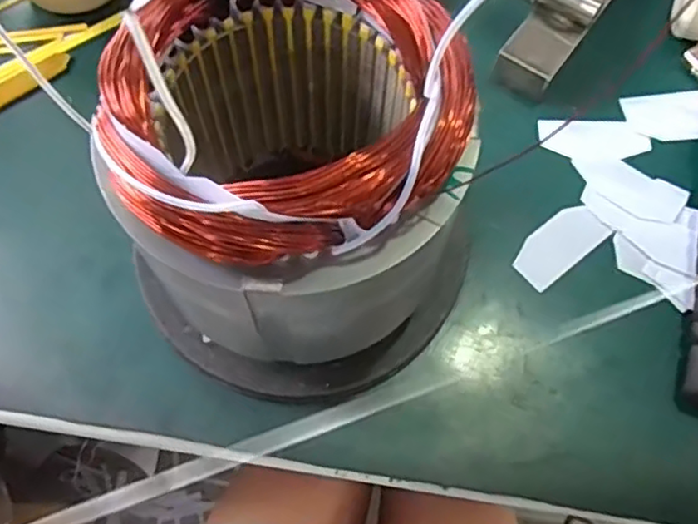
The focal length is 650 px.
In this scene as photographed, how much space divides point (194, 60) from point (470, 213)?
0.195 metres

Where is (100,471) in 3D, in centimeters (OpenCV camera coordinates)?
(-39.3, 33.1, 101.4)

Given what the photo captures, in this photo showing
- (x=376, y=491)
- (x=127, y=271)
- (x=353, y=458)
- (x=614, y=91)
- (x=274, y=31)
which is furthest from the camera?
(x=376, y=491)

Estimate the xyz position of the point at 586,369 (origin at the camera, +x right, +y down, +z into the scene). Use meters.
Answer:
(0.135, 0.061, 0.378)

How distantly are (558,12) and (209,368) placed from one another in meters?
0.318

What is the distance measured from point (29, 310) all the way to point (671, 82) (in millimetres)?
439

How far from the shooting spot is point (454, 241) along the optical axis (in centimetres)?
39.0

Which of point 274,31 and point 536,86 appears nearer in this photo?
point 274,31

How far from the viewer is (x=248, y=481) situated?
551 millimetres

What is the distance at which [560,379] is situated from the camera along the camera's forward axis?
14.77 inches

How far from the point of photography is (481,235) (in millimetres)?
395

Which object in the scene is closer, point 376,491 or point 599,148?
point 599,148

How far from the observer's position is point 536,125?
16.92 inches

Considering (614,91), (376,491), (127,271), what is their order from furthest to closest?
(376,491) → (614,91) → (127,271)

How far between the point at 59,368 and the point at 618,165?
1.196ft

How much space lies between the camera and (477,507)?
1.914ft

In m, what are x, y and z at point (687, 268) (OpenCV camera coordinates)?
(0.197, 0.003, 0.388)

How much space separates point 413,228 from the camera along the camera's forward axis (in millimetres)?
246

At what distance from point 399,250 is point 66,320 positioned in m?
0.233

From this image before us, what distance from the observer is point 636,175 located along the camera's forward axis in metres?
0.417

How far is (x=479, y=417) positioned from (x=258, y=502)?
10.01 inches

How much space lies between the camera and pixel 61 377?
0.366m
